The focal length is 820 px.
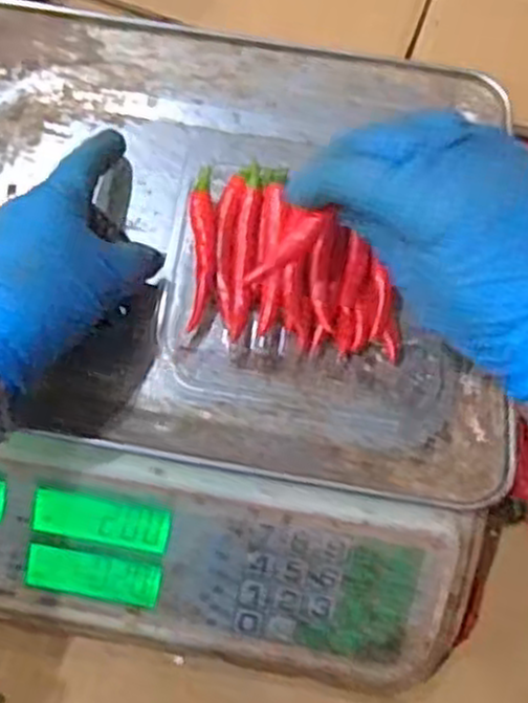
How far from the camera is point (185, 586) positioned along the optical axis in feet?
1.411

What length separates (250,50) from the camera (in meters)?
0.453

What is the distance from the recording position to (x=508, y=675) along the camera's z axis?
48.4 centimetres

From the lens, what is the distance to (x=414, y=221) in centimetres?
31.2

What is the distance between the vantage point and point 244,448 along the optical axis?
1.273 ft

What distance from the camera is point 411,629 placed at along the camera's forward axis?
0.439 m

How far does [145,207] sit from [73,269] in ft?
0.338

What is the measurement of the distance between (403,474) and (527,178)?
14.7 cm

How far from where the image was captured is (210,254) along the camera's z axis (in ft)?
1.314

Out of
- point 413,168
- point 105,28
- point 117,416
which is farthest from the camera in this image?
point 105,28

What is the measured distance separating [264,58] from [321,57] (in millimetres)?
32

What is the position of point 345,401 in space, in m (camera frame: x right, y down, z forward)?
(0.037, 0.022, 0.405)

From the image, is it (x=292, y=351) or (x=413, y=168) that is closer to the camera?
(x=413, y=168)

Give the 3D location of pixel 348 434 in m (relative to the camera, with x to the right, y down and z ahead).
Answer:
(0.038, 0.036, 0.401)

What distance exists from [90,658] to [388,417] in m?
0.207

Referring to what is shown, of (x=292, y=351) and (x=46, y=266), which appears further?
(x=292, y=351)

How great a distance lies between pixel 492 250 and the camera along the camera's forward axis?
30.2cm

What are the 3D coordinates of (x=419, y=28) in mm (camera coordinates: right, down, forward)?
(118, -247, 611)

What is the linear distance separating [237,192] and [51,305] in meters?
0.135

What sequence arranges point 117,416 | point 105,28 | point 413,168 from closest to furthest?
point 413,168 → point 117,416 → point 105,28

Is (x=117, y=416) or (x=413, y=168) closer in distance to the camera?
(x=413, y=168)

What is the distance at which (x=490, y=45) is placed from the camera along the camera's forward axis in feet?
2.004

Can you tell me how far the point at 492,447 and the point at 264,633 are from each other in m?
0.150
